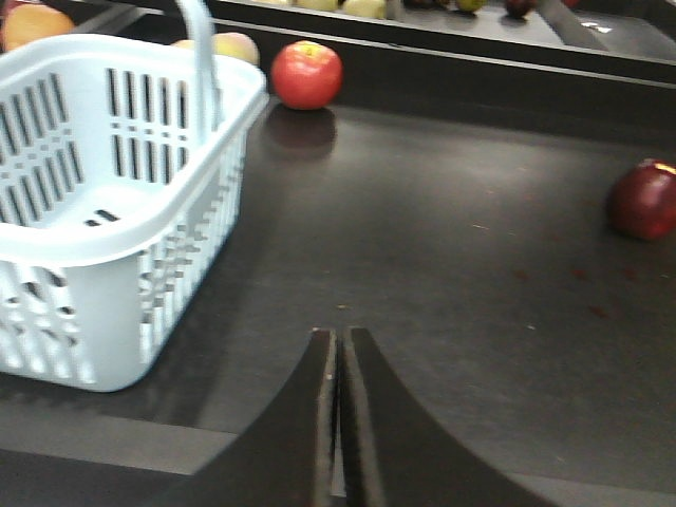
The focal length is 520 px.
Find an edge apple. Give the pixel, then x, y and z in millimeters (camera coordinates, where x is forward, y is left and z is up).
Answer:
(644,200), at (549, -323, 39)

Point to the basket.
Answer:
(107, 306)

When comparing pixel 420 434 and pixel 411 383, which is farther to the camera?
pixel 411 383

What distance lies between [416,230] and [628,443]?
270 millimetres

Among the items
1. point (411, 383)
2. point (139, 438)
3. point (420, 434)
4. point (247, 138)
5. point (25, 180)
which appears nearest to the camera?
point (420, 434)

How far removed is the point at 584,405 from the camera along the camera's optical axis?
0.396 m

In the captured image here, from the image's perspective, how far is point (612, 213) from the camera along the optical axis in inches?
22.90

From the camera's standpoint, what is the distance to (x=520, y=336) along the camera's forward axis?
17.58 inches

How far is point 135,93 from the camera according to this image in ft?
1.620

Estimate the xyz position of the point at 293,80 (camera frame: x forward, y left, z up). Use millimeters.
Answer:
(727, 59, 218)

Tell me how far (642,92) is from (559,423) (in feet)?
2.178

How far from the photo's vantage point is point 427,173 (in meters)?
0.666

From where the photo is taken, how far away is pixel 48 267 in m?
0.265

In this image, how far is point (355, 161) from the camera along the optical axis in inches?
26.38

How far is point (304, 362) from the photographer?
0.324 feet

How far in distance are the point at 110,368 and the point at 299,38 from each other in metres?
0.646

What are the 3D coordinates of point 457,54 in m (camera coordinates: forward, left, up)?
(0.840, -0.196, 0.293)

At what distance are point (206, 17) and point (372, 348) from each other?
0.895 feet

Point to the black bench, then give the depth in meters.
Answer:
(444, 275), 0.503 meters
